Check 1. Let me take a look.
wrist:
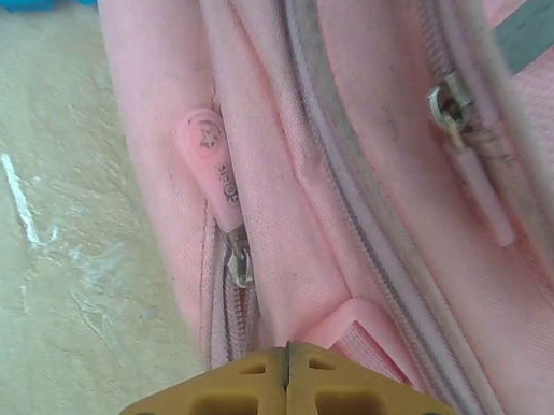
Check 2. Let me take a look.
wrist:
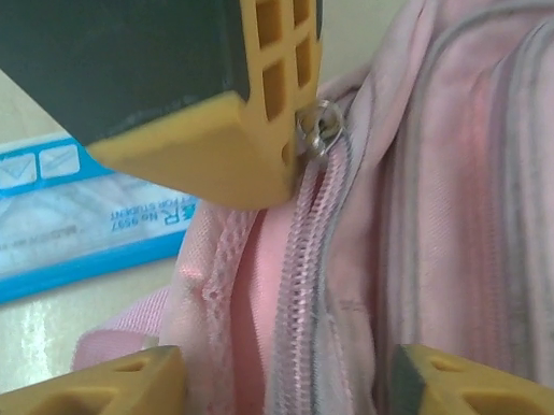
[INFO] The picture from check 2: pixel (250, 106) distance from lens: 7.0 centimetres
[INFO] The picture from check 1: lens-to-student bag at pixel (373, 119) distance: 9.7 centimetres
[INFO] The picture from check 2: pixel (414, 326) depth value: 11.2 centimetres
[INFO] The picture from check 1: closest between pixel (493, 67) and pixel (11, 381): pixel (493, 67)
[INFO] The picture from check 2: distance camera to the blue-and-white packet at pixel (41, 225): 20.5 centimetres
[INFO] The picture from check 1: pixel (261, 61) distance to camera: 9.8 centimetres
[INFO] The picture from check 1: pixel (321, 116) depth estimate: 9.6 centimetres
